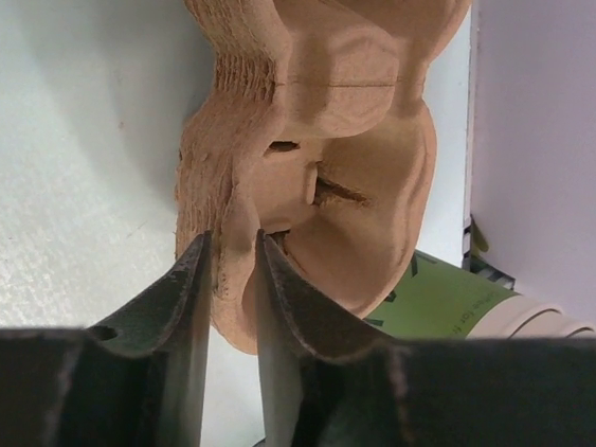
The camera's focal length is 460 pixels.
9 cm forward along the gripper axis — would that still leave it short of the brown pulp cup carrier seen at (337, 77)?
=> No.
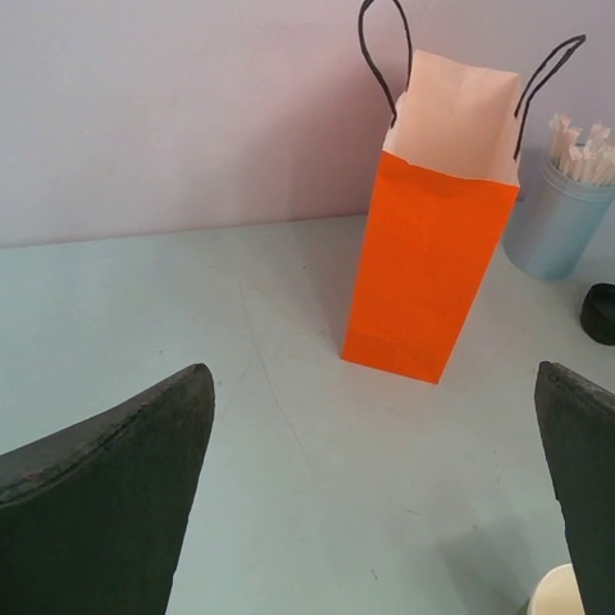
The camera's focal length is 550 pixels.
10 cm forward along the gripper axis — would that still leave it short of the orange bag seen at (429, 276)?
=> Yes.
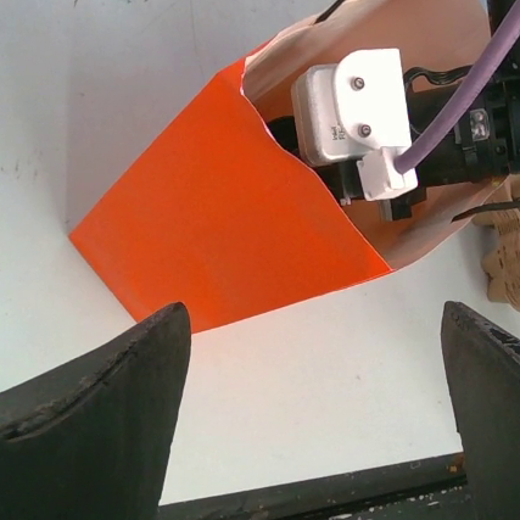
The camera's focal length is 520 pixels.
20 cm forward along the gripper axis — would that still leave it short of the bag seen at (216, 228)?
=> No.
